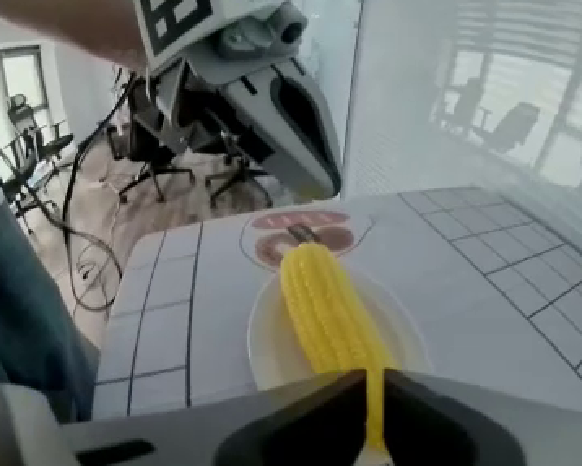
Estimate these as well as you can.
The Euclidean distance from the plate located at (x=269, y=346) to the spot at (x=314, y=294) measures 55 millimeters.
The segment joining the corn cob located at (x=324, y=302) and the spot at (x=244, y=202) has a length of 1654 millimeters.
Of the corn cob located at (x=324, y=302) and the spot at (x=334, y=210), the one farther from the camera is the spot at (x=334, y=210).
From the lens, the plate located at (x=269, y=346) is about 171 millimeters away.
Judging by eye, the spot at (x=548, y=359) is 113 millimeters from the camera.
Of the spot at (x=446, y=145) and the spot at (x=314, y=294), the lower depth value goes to the spot at (x=314, y=294).
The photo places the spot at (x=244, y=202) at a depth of 1748 millimeters.
